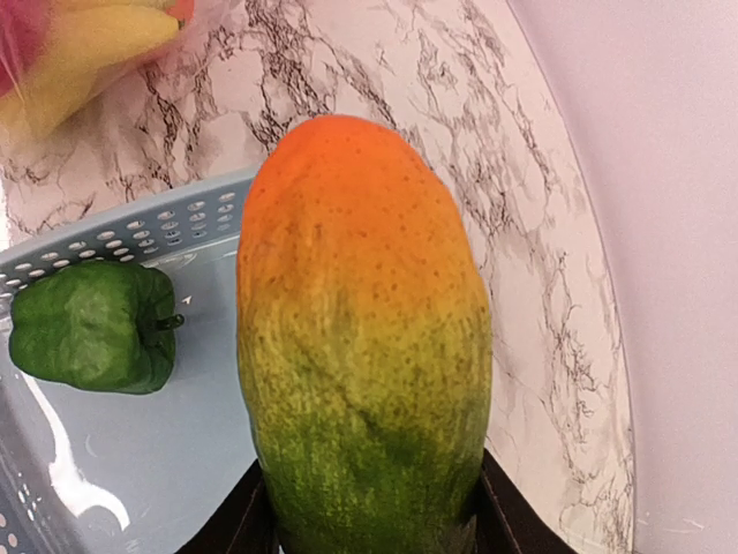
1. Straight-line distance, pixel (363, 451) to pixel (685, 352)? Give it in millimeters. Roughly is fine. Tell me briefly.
Straight-line distance, pixel (363, 451) to pixel (685, 352): 449 mm.
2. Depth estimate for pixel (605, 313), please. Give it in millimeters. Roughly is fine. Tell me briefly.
Pixel (605, 313) sits 371 mm from the camera.
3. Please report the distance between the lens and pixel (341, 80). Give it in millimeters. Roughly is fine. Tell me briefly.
Relative to the camera, pixel (341, 80) sits at a depth of 287 mm.
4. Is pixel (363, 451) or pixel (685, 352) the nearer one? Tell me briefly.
Of pixel (685, 352) and pixel (363, 451), the one nearer the lens is pixel (363, 451).
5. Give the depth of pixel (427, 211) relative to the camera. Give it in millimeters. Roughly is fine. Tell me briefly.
The distance between the lens and pixel (427, 211) is 66 mm.
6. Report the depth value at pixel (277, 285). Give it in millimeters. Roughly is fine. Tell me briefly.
The distance between the lens and pixel (277, 285) is 61 mm.
